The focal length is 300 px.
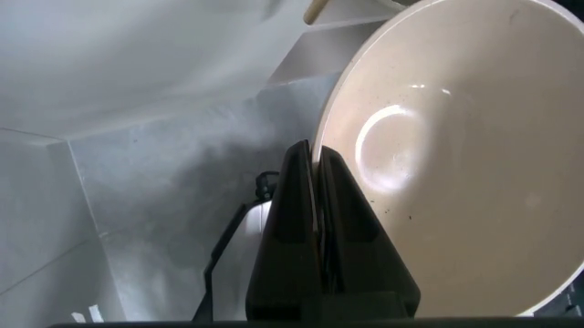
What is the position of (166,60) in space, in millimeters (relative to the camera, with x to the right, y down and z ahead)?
(-147, -127, 348)

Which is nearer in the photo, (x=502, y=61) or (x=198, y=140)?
(x=502, y=61)

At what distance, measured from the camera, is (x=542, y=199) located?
0.171 meters

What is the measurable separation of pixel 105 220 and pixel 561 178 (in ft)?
2.639

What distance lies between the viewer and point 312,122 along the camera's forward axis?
85.6 centimetres

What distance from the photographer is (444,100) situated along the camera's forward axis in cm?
18.3

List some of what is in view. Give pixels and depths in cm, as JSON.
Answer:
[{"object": "bowl", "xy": [456, 156], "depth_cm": 19.3}]

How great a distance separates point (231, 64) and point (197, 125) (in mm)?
361

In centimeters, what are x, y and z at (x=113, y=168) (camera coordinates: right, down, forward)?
(-41.8, -0.2, 69.5)

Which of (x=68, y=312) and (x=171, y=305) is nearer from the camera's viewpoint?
(x=68, y=312)

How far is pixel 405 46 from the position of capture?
0.150 metres

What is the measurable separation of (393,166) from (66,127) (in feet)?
1.768

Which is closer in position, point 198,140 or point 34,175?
point 34,175

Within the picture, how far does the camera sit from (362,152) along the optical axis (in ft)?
0.620

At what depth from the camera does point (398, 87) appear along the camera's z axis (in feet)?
0.572

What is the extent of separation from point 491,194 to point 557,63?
8.0cm

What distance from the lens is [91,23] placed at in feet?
0.769

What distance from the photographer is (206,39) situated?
324 mm
